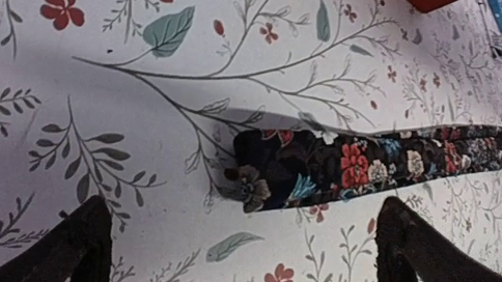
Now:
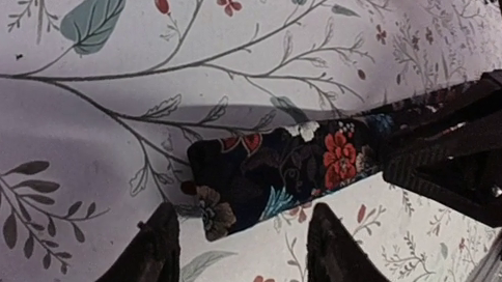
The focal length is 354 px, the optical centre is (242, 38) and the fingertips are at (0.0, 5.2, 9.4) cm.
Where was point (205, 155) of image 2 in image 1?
[248, 140]
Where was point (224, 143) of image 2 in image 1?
[264, 132]
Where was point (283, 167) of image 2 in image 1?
[308, 161]
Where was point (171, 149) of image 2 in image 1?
[219, 140]
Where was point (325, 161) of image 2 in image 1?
[342, 164]
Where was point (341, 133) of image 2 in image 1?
[356, 146]
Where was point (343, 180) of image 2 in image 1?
[357, 184]
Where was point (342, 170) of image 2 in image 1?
[356, 175]
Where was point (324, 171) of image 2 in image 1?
[341, 172]
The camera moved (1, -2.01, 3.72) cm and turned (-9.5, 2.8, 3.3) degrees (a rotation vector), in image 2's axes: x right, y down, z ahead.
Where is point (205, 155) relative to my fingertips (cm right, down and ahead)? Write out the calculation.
Match in image 1: (248, 140)
Lens distortion: small
Corrected for the turn = (248, 140) rotated by (9.5, -2.8, -3.3) degrees = (235, 79)
Disparity in y = 79 − 155 = -76 px
Pixels from centre = 79 − 38 = 41 px
Depth = (focal length × move down − pixels from centre × move ahead) ÷ disparity = (354 × (-2.01) − 41 × 3.72) ÷ (-76) = (-711.54 − 152.52) ÷ (-76) = -864.06 ÷ (-76) = 11.4 cm
Right of the camera ≈ -1.3 cm
Down from the camera ≈ 3.9 cm
Offset = (right, down, depth) − fingertips = (-1.3, 3.9, 11.4) − (0.0, 5.2, 9.4) = (-1.3, -1.3, 2.0) cm
Between the fingers? no
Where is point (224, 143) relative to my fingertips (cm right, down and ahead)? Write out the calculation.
Match in image 1: (264, 132)
Lens distortion: small
Corrected for the turn = (264, 132) rotated by (9.5, -2.8, -3.3) degrees = (250, 70)
Disparity in y = 70 − 143 = -73 px
Pixels from centre = 70 − 38 = 32 px
Depth = (focal length × move down − pixels from centre × move ahead) ÷ disparity = (354 × (-2.01) − 32 × 3.72) ÷ (-73) = (-711.54 − 119.04) ÷ (-73) = -830.58 ÷ (-73) = 11.4 cm
Right of the camera = (x − centre x) × depth ÷ focal length = (224 − 242) × 11.4 ÷ 354 = -0.6 cm
Down from the camera = (y − centre y) × depth ÷ focal length = (143 − 38) × 11.4 ÷ 354 = 3.4 cm
Offset = (right, down, depth) − fingertips = (-0.6, 3.4, 11.4) − (0.0, 5.2, 9.4) = (-0.6, -1.8, 2.0) cm
Between the fingers? no
